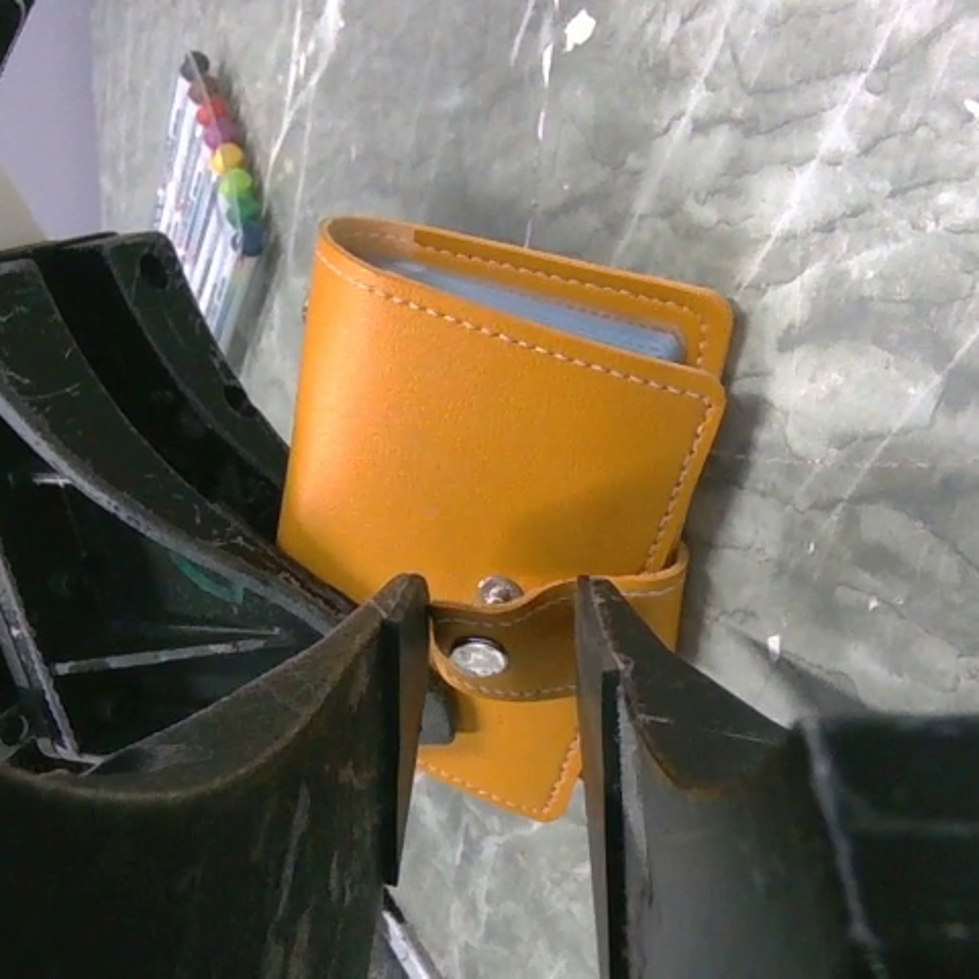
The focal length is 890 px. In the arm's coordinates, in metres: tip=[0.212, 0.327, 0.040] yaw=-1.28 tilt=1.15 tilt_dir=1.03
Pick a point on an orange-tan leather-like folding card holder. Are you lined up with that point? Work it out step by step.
Orange-tan leather-like folding card holder: pixel (510, 392)
Going straight down, the gripper lands at: (502, 596)
Gap right in the image ≈ 0.005 m
Gap up in the image ≈ 0.034 m
Image right, in the arm's axes = (cos(yaw), sin(yaw)) = (cos(-1.28), sin(-1.28)) = (0.287, -0.958)
Image up, in the arm's axes = (-sin(yaw), cos(yaw)) = (0.958, 0.287)
Move = gap right × image right + gap up × image up = 0.005 × (0.287, -0.958) + 0.034 × (0.958, 0.287) = (0.034, 0.005) m
Goal = tip + move = (0.212, 0.327) + (0.034, 0.005) = (0.246, 0.332) m
Length of the move = √(0.034² + 0.005²) = 0.034 m
Lined up (within 0.02 m)? 0.034 ≥ 0.02, so no
